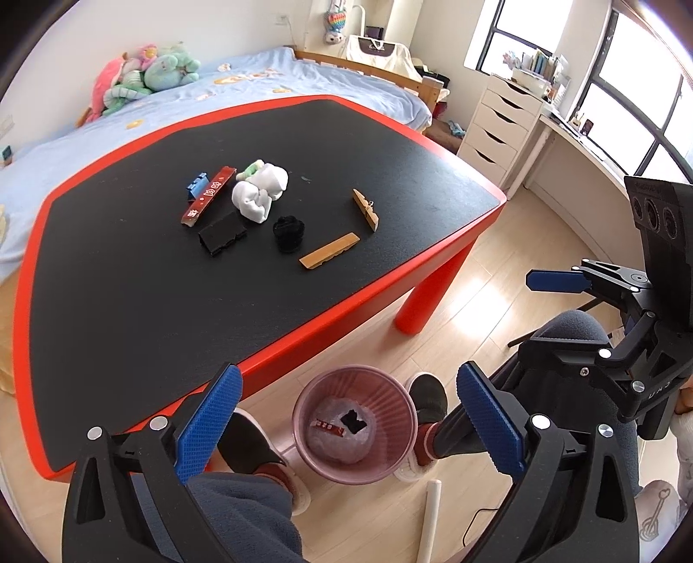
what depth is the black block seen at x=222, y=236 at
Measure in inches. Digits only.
8.4
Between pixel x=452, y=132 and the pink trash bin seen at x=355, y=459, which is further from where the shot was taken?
pixel x=452, y=132
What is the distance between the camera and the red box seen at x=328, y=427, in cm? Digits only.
54.5
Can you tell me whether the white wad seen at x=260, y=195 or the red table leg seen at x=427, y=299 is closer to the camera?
white wad
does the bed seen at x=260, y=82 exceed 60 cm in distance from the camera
yes
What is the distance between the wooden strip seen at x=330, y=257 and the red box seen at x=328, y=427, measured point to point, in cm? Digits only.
45.9
